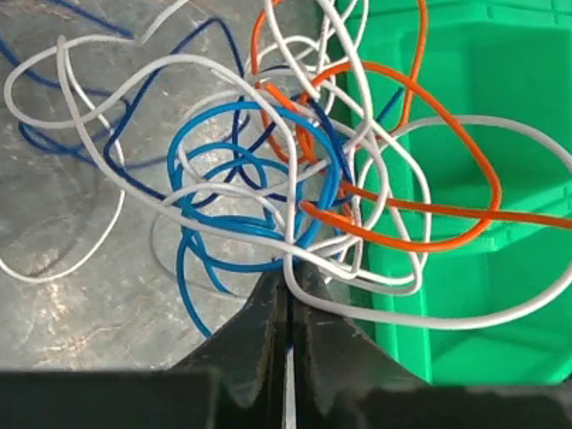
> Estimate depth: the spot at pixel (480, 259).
Roughly 17.1 inches from the viewpoint.
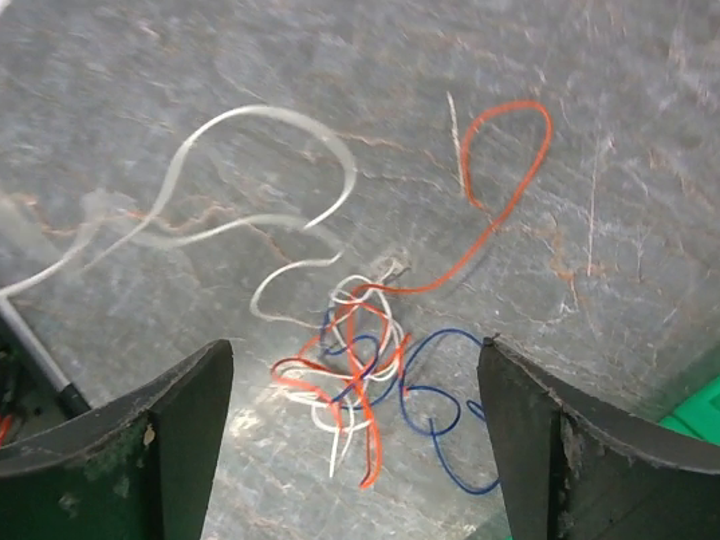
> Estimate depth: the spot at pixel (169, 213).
Roughly 15.0 inches from the viewpoint.
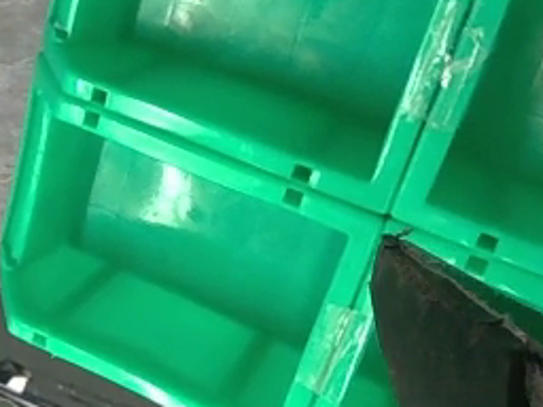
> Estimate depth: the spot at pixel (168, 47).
Roughly 15.8 inches from the viewpoint.
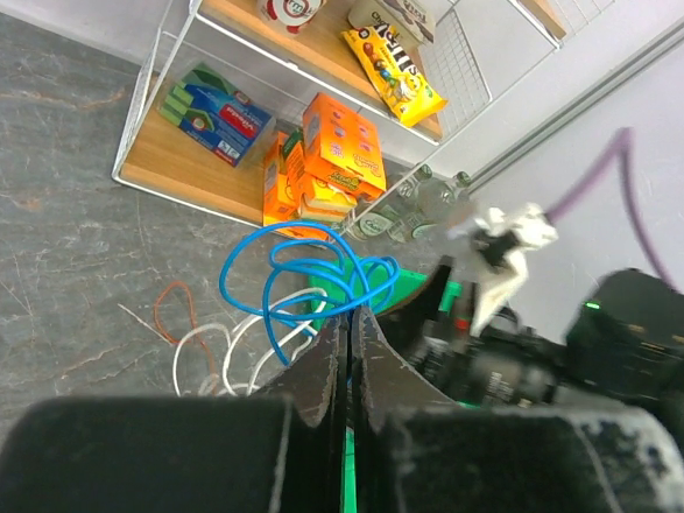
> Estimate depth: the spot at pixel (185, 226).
Roughly 22.3 inches from the viewpoint.
